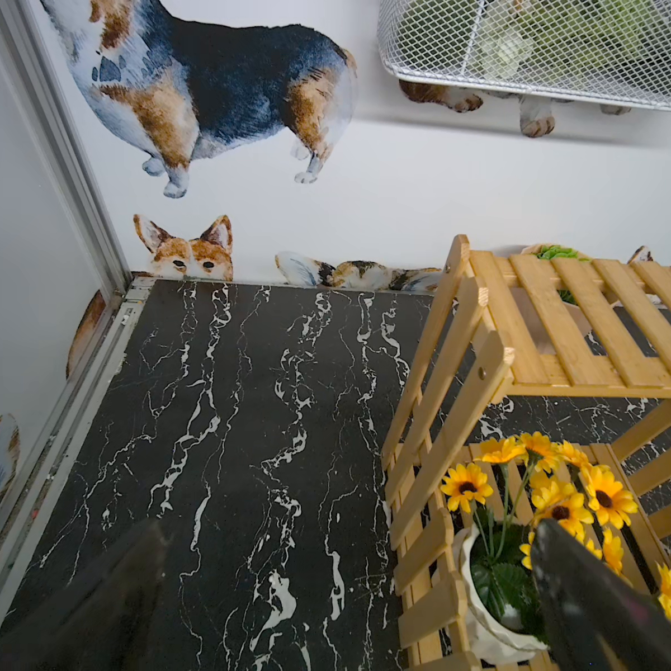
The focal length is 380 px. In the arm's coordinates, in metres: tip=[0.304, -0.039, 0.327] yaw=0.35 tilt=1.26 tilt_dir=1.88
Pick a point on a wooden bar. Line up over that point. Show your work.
Wooden bar: at (664, 339)
Going straight down, the gripper lands: below the image
Offset right in the image ≈ 0.182 m
Offset up in the image ≈ 0.111 m
Image right, in the arm's axes = (cos(yaw), sin(yaw)) = (cos(0.35), sin(0.35)) = (0.939, 0.343)
Image up, in the arm's axes = (-sin(yaw), cos(yaw)) = (-0.343, 0.939)
Move = offset right × image right + offset up × image up = 0.182 × (0.939, 0.343) + 0.111 × (-0.343, 0.939) = (0.133, 0.167) m
Target = tip + move = (0.304, -0.039) + (0.133, 0.167) = (0.437, 0.128) m
Length of the move = √(0.133² + 0.167²) = 0.213 m
Lined up already (within 0.02 m)? 0.213 ≥ 0.02, so no
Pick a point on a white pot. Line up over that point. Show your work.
White pot: at (500, 646)
Going straight down, the gripper lands: below the image
Offset right in the image ≈ 0.132 m
Offset up in the image ≈ 0.006 m
Image right, in the arm's axes = (cos(yaw), sin(yaw)) = (cos(0.35), sin(0.35)) = (0.939, 0.343)
Image up, in the arm's axes = (-sin(yaw), cos(yaw)) = (-0.343, 0.939)
Move = offset right × image right + offset up × image up = 0.132 × (0.939, 0.343) + 0.006 × (-0.343, 0.939) = (0.122, 0.051) m
Target = tip + move = (0.304, -0.039) + (0.122, 0.051) = (0.426, 0.012) m
Length of the move = √(0.122² + 0.051²) = 0.132 m
Lined up already (within 0.02 m)? 0.132 ≥ 0.02, so no
